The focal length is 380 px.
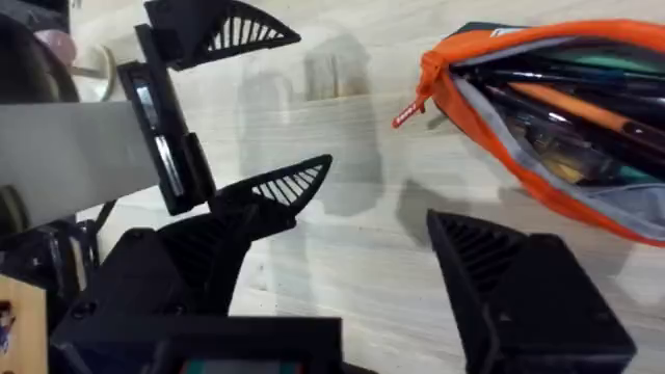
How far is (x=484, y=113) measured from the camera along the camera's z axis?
24.2 cm

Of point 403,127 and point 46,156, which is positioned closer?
point 46,156

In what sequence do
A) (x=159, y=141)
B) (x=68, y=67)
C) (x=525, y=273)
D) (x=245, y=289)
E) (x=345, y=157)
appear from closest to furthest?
(x=525, y=273), (x=159, y=141), (x=345, y=157), (x=245, y=289), (x=68, y=67)

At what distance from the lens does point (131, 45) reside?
596 mm

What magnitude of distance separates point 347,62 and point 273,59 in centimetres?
10.2

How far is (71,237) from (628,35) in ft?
2.78

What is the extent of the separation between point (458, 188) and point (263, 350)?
281 mm

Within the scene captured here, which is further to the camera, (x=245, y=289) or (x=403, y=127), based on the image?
(x=245, y=289)

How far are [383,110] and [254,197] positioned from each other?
17.6 cm

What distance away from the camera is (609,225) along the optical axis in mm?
229

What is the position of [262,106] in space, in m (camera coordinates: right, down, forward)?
(-0.091, -0.092, 0.461)

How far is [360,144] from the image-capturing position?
0.39 metres

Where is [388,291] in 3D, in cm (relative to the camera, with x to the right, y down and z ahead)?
(5.2, 11.2, 38.7)

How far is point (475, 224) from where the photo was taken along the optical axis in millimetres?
159

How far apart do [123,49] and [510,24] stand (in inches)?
22.67

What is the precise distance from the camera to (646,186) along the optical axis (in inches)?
9.08

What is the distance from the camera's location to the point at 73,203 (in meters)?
0.20

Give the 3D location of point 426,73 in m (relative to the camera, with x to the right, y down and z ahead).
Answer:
(0.066, -0.081, 0.281)

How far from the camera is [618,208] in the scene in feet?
0.75

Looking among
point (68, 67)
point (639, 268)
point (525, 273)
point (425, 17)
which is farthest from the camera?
point (68, 67)

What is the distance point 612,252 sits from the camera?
0.29 metres

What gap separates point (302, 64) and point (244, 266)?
0.867 feet
